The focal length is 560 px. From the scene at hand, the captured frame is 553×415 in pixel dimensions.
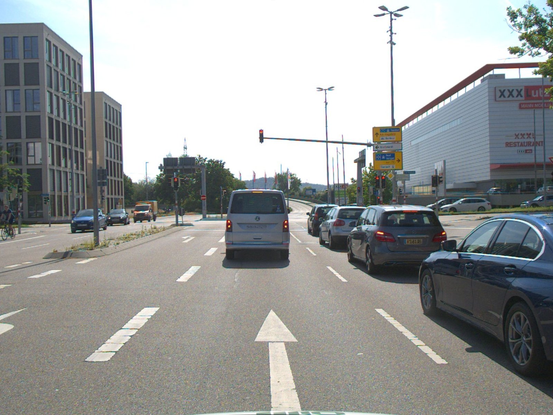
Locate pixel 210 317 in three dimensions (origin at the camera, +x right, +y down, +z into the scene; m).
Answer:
(-0.91, 1.45, 7.69)

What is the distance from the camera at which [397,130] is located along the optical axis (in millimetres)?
37879

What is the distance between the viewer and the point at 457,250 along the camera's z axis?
282 inches

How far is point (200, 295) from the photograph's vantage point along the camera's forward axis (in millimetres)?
9627

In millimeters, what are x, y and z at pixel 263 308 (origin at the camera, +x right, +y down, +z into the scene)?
(-196, 1457, 8474)

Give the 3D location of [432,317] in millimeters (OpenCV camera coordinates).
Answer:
(2194, 1467, 7863)

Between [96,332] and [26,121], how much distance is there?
260 feet

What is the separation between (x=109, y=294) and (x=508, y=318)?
261 inches

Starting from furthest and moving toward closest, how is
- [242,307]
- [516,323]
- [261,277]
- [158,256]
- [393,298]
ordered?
[158,256] → [261,277] → [393,298] → [242,307] → [516,323]

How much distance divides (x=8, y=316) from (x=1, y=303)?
3.79 feet

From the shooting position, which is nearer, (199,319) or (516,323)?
(516,323)

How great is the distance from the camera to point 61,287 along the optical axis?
10.7 m

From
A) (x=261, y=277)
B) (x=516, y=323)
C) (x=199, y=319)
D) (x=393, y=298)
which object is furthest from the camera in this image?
(x=261, y=277)

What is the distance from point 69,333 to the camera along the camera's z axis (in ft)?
21.8

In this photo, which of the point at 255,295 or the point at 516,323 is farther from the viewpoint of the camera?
the point at 255,295

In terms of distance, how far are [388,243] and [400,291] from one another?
255 cm

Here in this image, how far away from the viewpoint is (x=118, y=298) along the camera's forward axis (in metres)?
9.23

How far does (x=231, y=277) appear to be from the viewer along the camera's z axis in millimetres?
12180

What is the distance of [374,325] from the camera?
23.9ft

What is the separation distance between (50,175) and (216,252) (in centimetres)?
6706

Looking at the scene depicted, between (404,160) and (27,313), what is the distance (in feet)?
106

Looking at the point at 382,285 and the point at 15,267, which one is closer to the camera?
the point at 382,285

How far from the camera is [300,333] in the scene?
6.75m
